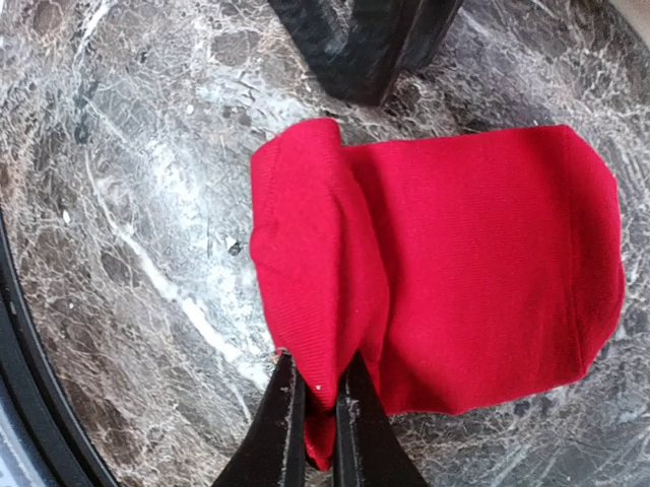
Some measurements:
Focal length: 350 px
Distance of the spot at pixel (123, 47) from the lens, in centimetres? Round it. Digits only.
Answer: 11
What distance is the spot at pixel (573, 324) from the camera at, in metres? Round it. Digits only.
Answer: 0.08
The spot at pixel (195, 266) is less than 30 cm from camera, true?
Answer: yes
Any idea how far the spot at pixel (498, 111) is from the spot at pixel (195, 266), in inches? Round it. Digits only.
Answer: 4
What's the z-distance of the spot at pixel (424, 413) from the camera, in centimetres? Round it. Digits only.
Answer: 9
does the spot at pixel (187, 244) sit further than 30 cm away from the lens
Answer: no
